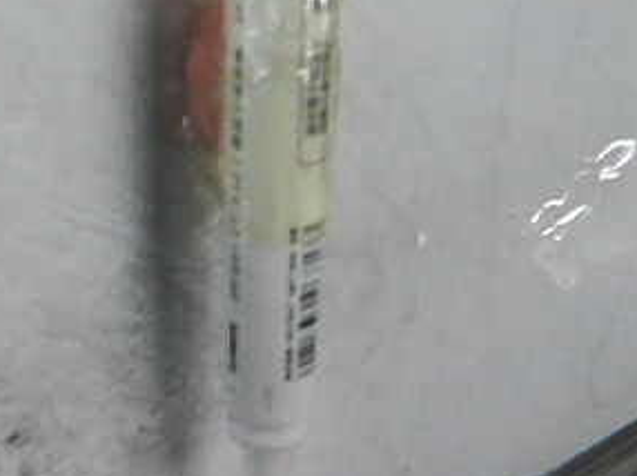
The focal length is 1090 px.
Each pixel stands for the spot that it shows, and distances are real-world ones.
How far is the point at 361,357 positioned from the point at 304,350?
4.9cm

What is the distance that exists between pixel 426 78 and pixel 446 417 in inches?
2.95

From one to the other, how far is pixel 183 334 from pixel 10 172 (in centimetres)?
4.5

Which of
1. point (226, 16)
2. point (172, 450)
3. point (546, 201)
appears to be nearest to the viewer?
point (226, 16)

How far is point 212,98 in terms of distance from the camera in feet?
0.535

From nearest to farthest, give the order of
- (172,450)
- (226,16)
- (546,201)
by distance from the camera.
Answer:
(226,16) → (172,450) → (546,201)

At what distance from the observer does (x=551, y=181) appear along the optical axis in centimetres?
24.6

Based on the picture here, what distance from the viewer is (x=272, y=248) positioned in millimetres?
159

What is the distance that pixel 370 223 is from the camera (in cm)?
20.7

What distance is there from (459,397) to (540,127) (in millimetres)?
59

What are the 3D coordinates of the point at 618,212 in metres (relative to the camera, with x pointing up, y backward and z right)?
(0.006, -0.269, 0.069)

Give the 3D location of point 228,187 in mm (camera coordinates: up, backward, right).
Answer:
(7, -157, -13)

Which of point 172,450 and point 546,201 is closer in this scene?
point 172,450

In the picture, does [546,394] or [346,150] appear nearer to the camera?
[346,150]

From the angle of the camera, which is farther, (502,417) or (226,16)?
(502,417)

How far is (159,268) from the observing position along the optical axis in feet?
0.567

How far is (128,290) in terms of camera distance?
16.9cm

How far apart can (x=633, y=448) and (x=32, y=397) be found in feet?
0.622

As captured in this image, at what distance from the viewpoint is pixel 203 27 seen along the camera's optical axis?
0.166 meters

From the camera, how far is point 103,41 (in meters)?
0.156

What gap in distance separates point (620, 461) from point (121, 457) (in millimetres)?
163

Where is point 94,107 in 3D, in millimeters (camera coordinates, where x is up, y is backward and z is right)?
(19, -157, -32)

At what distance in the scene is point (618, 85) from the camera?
0.255 metres
